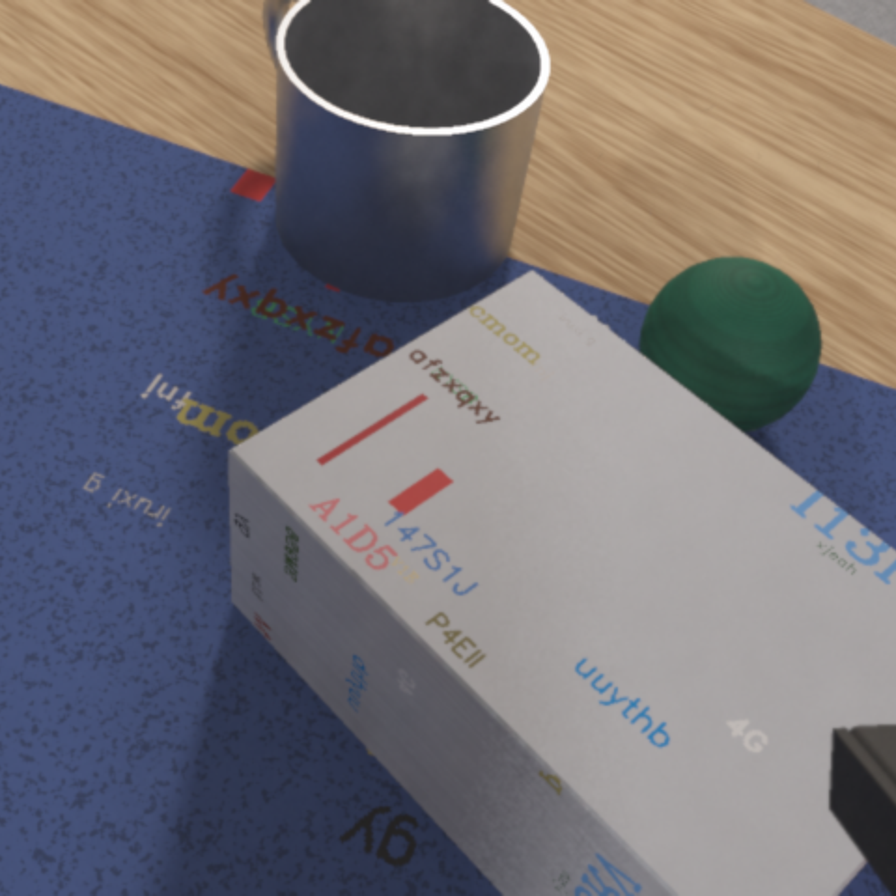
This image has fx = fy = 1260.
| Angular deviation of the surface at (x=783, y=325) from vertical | 56 deg |
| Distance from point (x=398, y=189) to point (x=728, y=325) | 11.3 cm |
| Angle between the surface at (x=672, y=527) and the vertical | 90 deg |
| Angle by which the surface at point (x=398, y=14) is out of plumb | 0 deg |
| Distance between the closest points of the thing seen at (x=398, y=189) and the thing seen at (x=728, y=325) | 6.2 cm |
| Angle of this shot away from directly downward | 40 deg |
